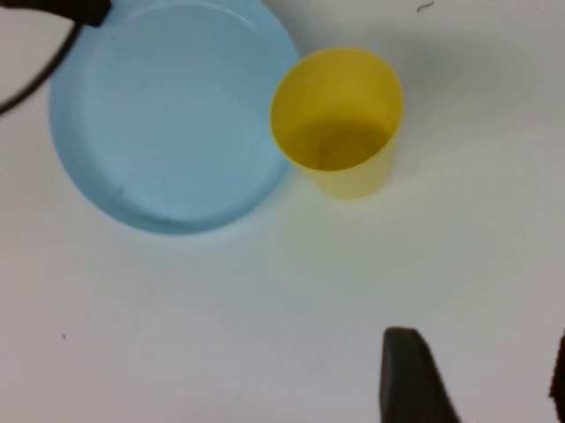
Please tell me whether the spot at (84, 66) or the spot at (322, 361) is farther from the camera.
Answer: The spot at (84, 66).
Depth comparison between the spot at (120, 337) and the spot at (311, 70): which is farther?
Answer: The spot at (120, 337).
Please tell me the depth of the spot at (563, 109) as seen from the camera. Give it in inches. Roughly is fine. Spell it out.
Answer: Fourteen inches.
